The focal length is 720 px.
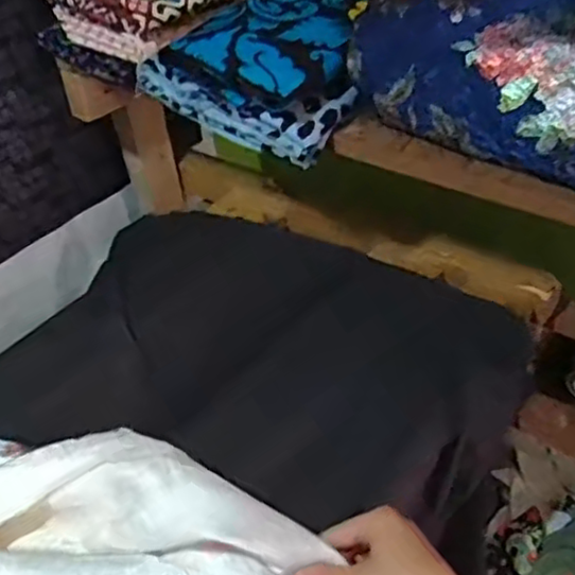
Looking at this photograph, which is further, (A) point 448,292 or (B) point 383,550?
(A) point 448,292

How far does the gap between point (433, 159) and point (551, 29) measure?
0.13 meters

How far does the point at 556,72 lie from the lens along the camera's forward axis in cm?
49.4

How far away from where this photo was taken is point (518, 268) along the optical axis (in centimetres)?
74.9

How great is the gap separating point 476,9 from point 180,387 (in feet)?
1.98

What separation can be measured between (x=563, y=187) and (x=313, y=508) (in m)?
0.55

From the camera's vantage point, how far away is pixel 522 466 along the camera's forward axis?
2.778 ft

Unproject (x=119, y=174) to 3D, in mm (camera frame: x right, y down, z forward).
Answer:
(-233, -156, 1000)

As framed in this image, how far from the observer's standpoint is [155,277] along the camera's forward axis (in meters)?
0.93

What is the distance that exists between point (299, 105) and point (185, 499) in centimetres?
33.8

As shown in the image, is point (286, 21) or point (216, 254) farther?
point (216, 254)

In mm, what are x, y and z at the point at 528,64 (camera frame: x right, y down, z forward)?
(168, -155, 504)

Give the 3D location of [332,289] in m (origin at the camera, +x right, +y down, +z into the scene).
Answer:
(0.054, 0.002, 0.853)

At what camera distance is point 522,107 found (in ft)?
1.68

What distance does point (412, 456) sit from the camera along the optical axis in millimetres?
838

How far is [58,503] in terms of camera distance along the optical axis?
54.8 cm

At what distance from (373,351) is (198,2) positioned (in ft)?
1.38

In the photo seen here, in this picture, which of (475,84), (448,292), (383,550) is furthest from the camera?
(448,292)

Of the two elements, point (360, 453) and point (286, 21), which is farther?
point (360, 453)

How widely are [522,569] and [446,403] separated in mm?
200

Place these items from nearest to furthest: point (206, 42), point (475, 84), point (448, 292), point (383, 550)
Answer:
1. point (383, 550)
2. point (475, 84)
3. point (206, 42)
4. point (448, 292)

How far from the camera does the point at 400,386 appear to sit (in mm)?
827

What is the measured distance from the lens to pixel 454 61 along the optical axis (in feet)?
1.75
